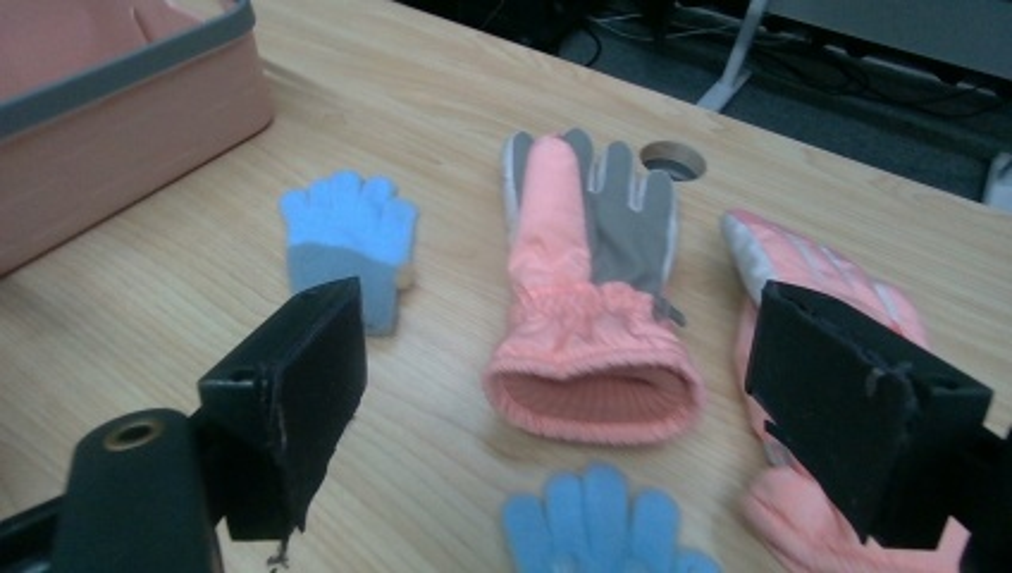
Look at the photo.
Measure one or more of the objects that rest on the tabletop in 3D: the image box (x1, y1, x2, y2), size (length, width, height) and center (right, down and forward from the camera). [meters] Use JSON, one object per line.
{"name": "pink gray glove", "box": [485, 131, 704, 444], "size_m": [0.196, 0.105, 0.059], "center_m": [0.049, -0.017, 0.285]}

